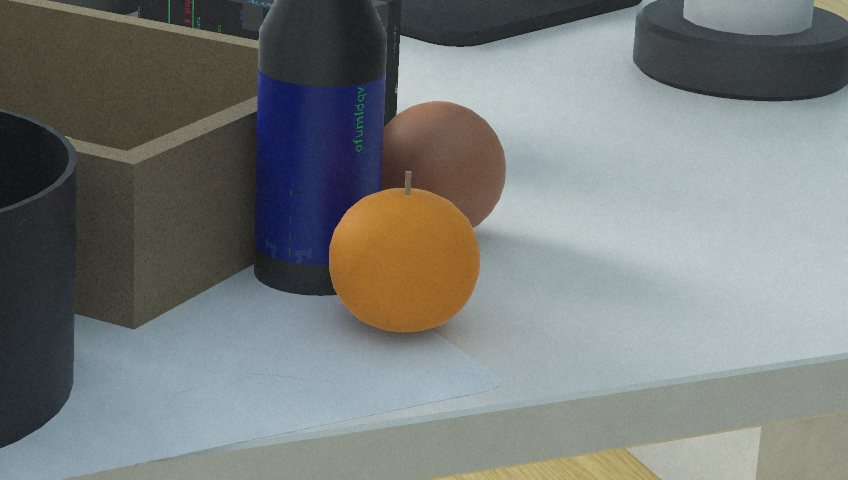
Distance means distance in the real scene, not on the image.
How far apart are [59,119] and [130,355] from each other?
0.29 metres

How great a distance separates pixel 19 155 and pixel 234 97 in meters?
0.22

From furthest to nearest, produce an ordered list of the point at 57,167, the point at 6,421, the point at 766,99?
the point at 766,99 > the point at 57,167 > the point at 6,421

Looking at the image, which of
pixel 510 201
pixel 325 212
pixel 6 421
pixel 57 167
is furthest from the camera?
pixel 510 201

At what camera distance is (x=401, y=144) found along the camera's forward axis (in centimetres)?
99.1

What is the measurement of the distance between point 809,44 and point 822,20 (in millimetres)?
65

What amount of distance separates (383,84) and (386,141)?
7.0 centimetres

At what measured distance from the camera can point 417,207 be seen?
886mm

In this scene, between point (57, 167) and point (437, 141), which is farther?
point (437, 141)

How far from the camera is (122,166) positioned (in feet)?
2.87

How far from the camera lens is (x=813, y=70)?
127.6cm

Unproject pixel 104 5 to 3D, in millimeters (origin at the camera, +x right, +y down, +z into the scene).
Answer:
(-212, -156, 1383)

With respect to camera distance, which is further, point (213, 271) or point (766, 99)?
point (766, 99)

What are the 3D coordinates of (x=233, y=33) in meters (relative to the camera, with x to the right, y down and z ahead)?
(-0.106, -0.115, 1.160)

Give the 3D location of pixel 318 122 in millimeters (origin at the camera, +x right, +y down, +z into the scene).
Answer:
(-46, -52, 916)

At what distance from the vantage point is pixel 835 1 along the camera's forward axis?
565.2 centimetres

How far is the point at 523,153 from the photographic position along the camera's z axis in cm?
115.8

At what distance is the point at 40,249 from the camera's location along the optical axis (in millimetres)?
776

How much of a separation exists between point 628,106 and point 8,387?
0.57m

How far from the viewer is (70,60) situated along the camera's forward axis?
1.11 meters

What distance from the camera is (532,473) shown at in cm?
289.9

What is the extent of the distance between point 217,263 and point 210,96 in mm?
153

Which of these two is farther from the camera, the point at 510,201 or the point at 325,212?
the point at 510,201
